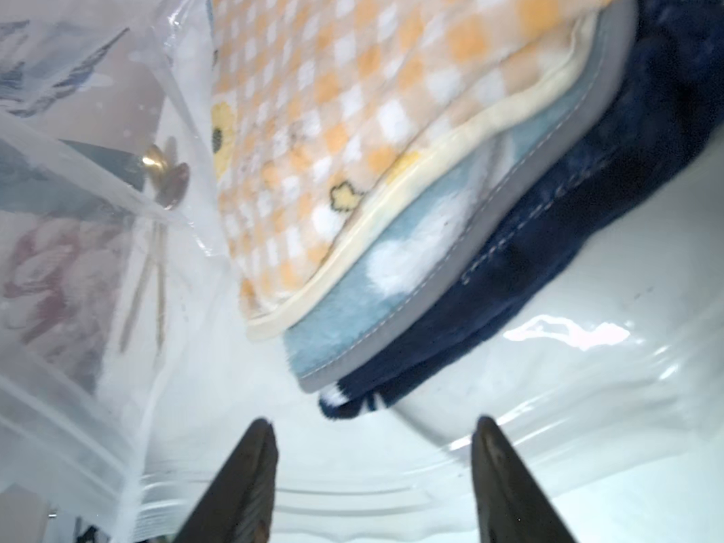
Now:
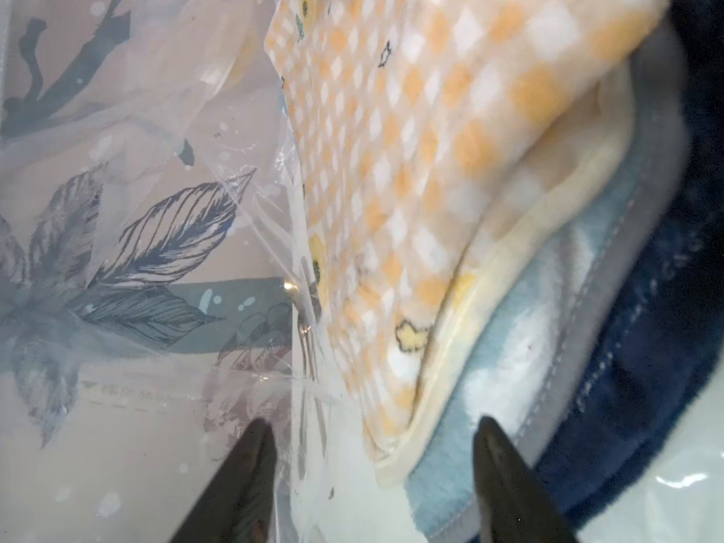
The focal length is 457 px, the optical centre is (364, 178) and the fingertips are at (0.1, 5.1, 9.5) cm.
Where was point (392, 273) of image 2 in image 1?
[334, 141]
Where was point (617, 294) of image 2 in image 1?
[522, 195]
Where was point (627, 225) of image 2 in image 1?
[551, 141]
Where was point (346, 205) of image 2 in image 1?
[285, 75]
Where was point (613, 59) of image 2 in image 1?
[605, 0]
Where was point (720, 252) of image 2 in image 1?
[616, 173]
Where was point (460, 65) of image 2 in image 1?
out of view
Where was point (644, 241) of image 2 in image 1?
[559, 156]
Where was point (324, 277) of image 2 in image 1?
[228, 145]
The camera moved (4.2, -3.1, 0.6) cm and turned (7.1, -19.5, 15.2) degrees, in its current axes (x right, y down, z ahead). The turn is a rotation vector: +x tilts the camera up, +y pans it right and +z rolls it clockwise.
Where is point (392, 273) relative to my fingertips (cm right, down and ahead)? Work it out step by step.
Match in image 1: (334, 141)
Lens distortion: small
With the camera's turn undone = (334, 141) rotated by (-7.1, 19.5, -15.2) degrees = (490, 186)
Shift in x = 490 − 392 = 98 px
Pixels from centre = 490 − 364 = 126 px
Depth = (focal length × move right − pixels from centre × move ahead) / shift = (457 × 4.2 − 126 × 0.6) / 98 = (1919.4 − 75.6) / 98 = 1843.8 / 98 = 18.8 cm
Right of the camera ≈ 1.2 cm
Down from the camera ≈ 3.6 cm
From the fingertips = (right, down, depth) − fingertips = (1.2, 3.6, 18.8) − (0.1, 5.1, 9.5) = (1.1, -1.5, 9.3) cm
Would the fingertips close on that exact spot? no
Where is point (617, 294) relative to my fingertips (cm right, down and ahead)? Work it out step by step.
Match in image 1: (522, 195)
Lens distortion: small
With the camera's turn undone = (522, 195) rotated by (-7.1, 19.5, -15.2) degrees = (736, 186)
Shift in x = 736 − 617 = 119 px
Pixels from centre = 736 − 364 = 372 px
Depth = (focal length × move right − pixels from centre × move ahead) / shift = (457 × 4.2 − 372 × 0.6) / 119 = (1919.4 − 223.2) / 119 = 1696.2 / 119 = 14.3 cm
Right of the camera ≈ 7.9 cm
Down from the camera ≈ 3.4 cm
From the fingertips = (right, down, depth) − fingertips = (7.9, 3.4, 14.3) − (0.1, 5.1, 9.5) = (7.8, -1.7, 4.8) cm
Would the fingertips close on that exact spot? no
